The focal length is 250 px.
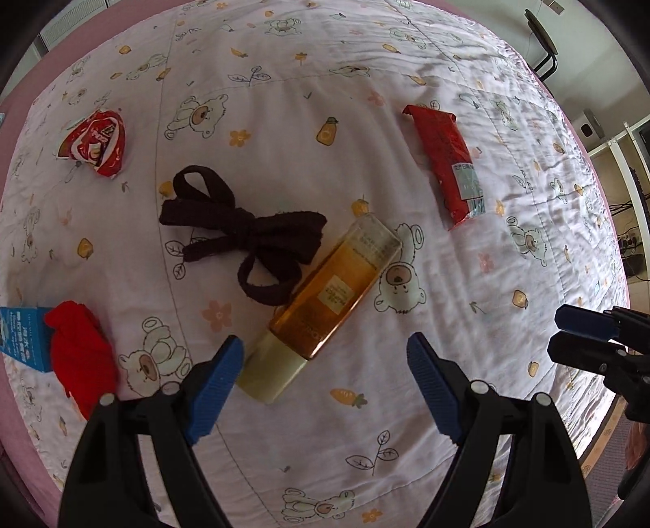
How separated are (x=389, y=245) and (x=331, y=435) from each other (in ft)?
0.41

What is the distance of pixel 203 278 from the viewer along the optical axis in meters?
0.14

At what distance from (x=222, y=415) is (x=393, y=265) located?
146 mm

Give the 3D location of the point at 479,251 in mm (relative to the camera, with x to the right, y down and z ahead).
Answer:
(122, -17, 170)

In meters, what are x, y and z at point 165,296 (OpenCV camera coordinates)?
(-0.102, 0.015, 0.135)

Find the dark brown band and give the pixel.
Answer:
(244, 240)

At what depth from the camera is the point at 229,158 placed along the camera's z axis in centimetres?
15.3

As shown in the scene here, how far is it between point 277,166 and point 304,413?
0.16 metres

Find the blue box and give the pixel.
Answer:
(20, 337)

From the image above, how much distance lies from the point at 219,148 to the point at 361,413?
0.21 m

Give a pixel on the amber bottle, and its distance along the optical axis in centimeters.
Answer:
(325, 301), 12.4 centimeters

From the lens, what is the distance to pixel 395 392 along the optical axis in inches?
5.69

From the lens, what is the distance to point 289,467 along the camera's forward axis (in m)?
0.13

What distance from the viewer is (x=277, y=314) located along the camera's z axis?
0.13 m

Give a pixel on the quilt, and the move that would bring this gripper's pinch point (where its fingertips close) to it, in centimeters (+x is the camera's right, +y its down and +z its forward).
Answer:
[284, 81], offset (-3.6, -20.3, 3.9)

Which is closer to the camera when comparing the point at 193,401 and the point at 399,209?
the point at 193,401

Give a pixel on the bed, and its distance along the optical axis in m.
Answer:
(365, 61), 0.187 m

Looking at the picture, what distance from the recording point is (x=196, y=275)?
14.1 centimetres

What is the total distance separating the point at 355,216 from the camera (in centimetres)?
15.8

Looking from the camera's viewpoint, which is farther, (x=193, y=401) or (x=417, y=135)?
(x=417, y=135)

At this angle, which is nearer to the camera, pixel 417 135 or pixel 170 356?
pixel 170 356

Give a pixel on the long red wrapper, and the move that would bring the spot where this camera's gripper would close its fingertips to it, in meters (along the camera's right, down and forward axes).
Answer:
[445, 158], offset (0.090, -0.121, 0.027)

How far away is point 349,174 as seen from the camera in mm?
161
